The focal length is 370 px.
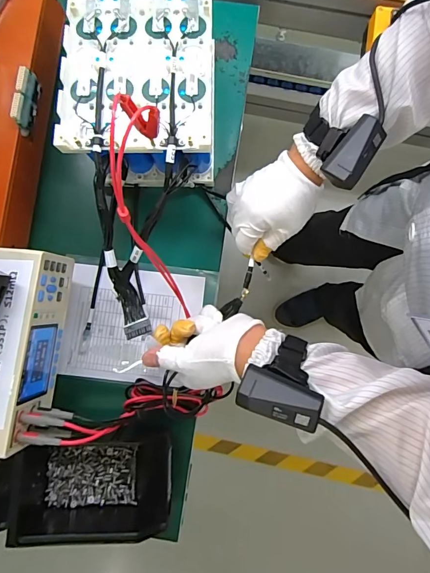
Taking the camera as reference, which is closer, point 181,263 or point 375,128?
point 375,128

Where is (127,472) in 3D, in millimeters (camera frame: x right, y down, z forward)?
(-115, 234, 549)

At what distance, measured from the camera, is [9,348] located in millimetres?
427

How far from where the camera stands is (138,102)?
40.1 centimetres

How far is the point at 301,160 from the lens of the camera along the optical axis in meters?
0.385

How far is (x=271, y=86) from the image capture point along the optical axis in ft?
2.951

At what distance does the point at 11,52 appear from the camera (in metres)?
0.473

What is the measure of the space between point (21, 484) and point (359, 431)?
0.435m

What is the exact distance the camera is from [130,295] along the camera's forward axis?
1.510ft

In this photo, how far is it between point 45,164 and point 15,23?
0.204m

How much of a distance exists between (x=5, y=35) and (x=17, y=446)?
0.526 m

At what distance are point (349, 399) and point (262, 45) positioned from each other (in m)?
0.972

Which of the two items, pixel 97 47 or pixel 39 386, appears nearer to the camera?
pixel 97 47

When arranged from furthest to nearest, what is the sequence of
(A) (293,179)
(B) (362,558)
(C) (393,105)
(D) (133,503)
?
(B) (362,558), (D) (133,503), (A) (293,179), (C) (393,105)

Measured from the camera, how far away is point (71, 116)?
401 mm

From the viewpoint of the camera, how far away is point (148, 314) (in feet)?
1.804

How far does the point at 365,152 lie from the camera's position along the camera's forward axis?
337mm

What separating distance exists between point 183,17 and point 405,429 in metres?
0.489

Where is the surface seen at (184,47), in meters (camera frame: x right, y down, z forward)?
(-0.037, -0.289, 0.400)

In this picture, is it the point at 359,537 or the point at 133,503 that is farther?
the point at 359,537

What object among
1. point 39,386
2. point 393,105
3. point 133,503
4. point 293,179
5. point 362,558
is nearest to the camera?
point 393,105

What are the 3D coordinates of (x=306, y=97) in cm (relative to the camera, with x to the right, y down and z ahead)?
(23.8, -49.8, 89.6)

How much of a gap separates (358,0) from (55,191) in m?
0.583
